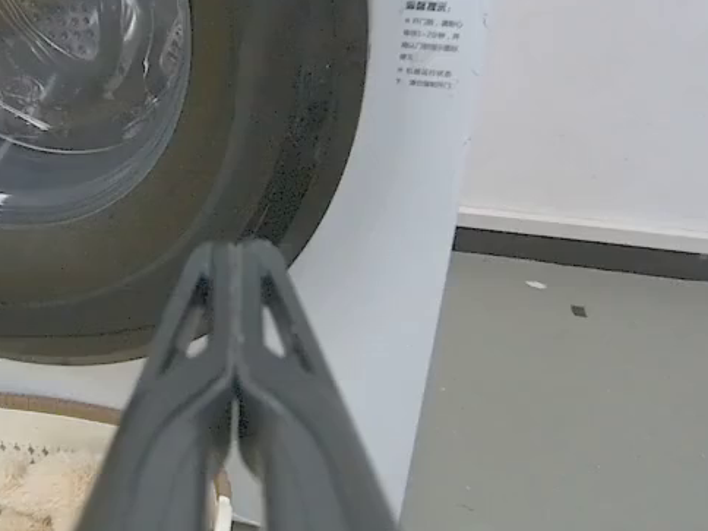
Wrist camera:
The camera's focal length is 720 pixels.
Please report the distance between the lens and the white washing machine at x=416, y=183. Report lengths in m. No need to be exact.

approx. 0.43 metres

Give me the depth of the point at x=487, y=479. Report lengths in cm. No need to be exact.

approx. 76 centimetres

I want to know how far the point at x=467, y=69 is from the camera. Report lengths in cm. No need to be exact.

approx. 39 centimetres

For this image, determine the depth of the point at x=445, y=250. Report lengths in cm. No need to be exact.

approx. 46 centimetres

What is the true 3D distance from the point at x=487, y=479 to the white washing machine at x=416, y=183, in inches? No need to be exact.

approx. 17 inches

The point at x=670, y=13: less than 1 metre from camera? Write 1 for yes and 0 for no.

1

